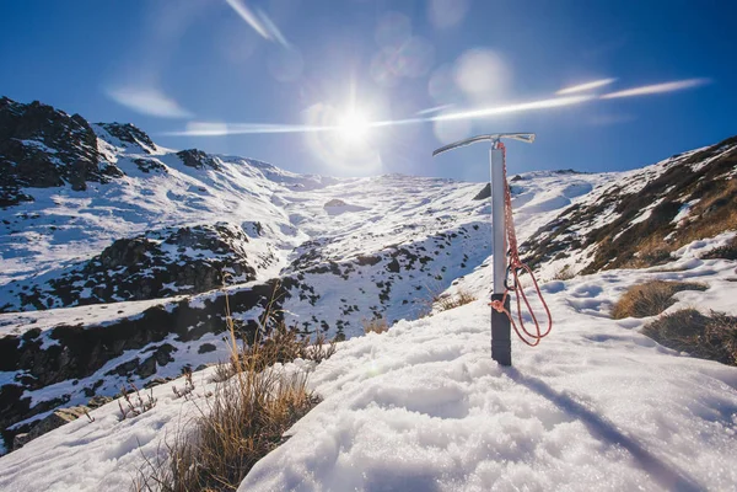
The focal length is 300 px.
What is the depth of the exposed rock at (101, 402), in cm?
461.7
